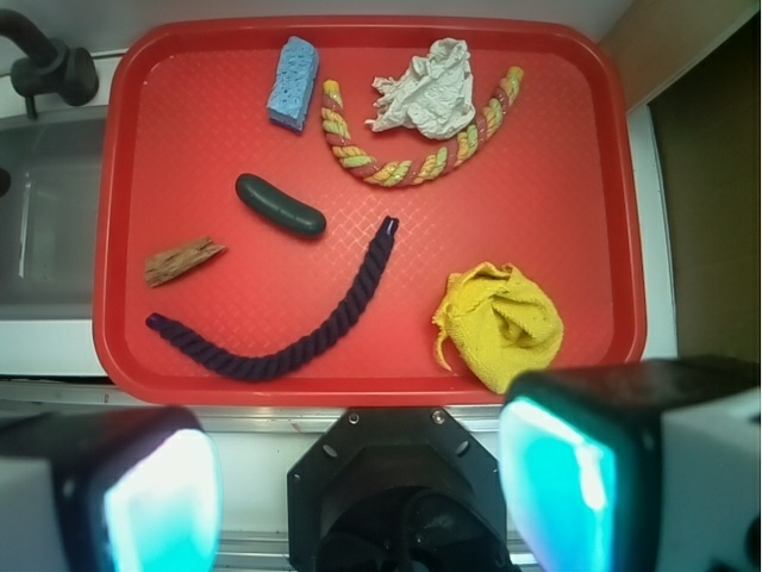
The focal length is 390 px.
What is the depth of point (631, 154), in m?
0.327
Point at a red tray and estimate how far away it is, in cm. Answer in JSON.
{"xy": [595, 180], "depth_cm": 31.7}
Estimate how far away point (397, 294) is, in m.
0.303
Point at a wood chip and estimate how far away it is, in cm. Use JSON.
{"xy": [185, 261], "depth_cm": 29.2}
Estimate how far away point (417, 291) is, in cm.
30.4
